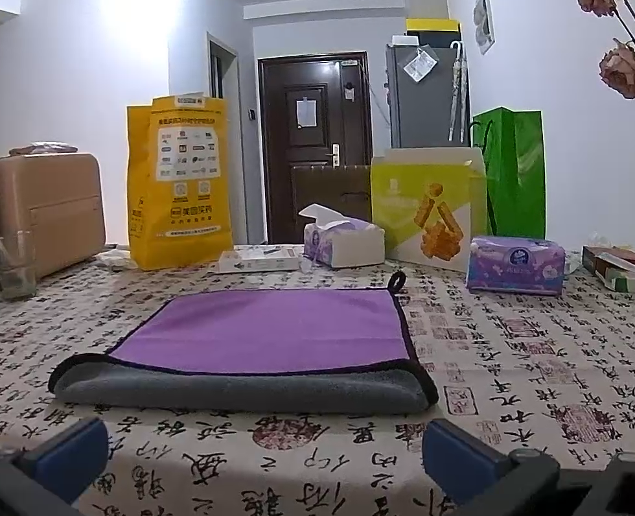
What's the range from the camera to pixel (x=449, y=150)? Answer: Pixel (x=449, y=150) sits about 752 mm away.
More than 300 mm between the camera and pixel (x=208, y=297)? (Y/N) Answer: Y
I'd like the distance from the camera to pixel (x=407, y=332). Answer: Pixel (x=407, y=332) sits about 471 mm away.
